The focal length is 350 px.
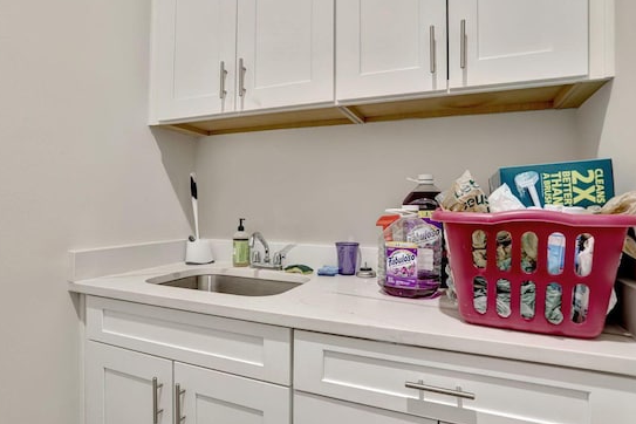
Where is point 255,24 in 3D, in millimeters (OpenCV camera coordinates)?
(-225, -682, 1267)

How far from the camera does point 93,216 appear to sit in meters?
1.27

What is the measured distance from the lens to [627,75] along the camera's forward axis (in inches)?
32.1

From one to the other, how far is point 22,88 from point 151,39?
561 mm

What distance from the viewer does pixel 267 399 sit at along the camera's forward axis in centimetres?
90

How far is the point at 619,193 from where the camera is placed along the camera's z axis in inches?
33.6

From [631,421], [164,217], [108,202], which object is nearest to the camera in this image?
[631,421]

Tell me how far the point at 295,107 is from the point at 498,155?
2.42ft

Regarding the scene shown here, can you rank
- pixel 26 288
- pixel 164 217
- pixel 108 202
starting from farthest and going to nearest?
pixel 164 217
pixel 108 202
pixel 26 288

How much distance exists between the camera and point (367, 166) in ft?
4.66

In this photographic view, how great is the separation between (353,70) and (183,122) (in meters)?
0.73

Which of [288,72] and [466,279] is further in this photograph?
[288,72]

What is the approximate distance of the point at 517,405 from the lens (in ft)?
2.22

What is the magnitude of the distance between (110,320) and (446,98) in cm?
131

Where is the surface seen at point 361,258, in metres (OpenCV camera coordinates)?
(0.17, 0.18, 1.40)

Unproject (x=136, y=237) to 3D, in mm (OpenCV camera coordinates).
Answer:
(-738, 101, 1434)

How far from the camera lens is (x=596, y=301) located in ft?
2.21

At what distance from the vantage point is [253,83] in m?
1.27

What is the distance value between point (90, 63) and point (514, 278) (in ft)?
4.84

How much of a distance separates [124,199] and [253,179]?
0.53 meters

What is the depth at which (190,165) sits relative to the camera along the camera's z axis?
171 cm

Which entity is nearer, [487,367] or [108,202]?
[487,367]

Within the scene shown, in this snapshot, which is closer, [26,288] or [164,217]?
[26,288]
